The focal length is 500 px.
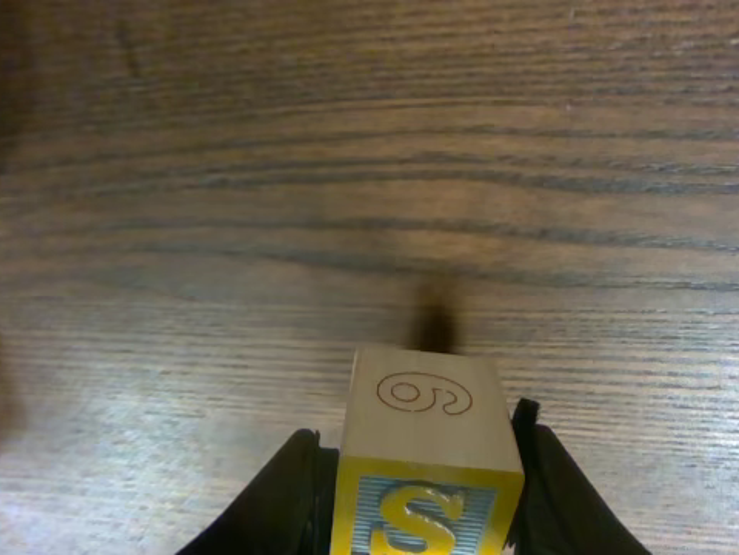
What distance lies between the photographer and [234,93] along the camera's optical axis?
114 millimetres

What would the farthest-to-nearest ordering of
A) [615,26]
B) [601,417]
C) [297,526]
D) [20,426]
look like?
1. [20,426]
2. [601,417]
3. [615,26]
4. [297,526]

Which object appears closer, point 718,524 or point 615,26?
point 615,26

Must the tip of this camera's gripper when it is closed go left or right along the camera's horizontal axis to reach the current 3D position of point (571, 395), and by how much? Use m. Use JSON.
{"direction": "right", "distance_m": 0.044}

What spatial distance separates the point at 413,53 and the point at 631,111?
4.7 centimetres

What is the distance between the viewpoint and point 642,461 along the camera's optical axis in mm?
118

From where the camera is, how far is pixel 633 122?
9.9 centimetres

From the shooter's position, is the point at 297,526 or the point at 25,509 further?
the point at 25,509

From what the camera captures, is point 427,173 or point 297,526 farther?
point 427,173

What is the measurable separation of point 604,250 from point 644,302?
15 millimetres

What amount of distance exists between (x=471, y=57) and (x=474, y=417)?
0.072m

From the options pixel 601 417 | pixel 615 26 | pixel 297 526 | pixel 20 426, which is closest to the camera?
pixel 297 526

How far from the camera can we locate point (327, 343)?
4.96 inches

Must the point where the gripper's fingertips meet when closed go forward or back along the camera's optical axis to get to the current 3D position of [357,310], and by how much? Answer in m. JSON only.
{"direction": "forward", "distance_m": 0.027}

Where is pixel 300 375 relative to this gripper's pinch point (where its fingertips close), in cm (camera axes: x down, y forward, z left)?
(-0.9, 3.5, 2.2)

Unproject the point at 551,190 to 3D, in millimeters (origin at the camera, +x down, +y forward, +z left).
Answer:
(-19, 106, -39)

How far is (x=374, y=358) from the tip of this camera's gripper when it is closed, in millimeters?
20

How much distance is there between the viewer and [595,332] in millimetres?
112

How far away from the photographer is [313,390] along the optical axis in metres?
0.131

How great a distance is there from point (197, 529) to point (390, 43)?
144mm

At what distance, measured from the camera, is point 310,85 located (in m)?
0.111

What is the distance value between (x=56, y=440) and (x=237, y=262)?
0.278ft

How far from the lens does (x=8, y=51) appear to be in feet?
0.403

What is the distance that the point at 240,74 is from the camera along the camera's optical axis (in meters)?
0.113

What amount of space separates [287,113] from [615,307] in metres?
0.086

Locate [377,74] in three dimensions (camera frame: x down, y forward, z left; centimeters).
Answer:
(-4.4, 10.7, -0.2)

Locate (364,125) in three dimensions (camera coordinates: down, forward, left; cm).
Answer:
(-3.4, 11.1, 0.1)
